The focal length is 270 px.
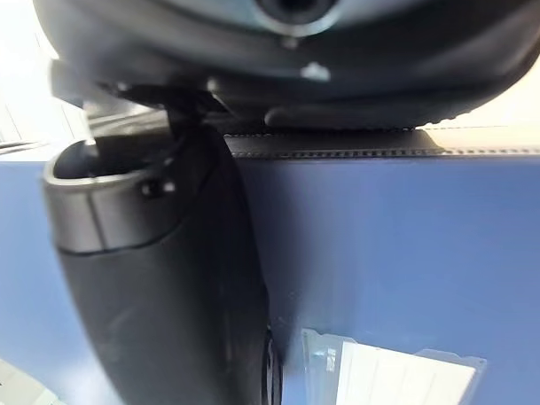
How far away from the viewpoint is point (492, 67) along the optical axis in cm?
5.6

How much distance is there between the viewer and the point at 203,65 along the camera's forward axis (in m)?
0.05

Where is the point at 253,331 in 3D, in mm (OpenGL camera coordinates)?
(-5, -38, -78)

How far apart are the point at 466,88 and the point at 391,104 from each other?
0.02 meters

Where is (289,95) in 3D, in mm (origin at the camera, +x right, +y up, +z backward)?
(4, 24, -61)

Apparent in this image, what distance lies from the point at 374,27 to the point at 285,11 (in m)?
0.02

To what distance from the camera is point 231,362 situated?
67 millimetres

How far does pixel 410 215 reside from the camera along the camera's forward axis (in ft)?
0.25

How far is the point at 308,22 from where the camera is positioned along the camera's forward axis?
0.153 feet

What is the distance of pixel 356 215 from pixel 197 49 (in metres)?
0.06

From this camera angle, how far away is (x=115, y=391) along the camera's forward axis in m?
0.06

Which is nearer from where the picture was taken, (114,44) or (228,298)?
(114,44)

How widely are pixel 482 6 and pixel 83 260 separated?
0.08 meters

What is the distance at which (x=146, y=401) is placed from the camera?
0.06m

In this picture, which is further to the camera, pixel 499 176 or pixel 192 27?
pixel 499 176

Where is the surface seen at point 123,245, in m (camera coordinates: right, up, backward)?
(-0.027, -0.008, -0.050)

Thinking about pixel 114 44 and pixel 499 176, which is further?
pixel 499 176

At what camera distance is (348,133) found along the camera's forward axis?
0.09 metres

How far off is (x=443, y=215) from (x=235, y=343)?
0.216 feet

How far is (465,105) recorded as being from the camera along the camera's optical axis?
6.7 centimetres
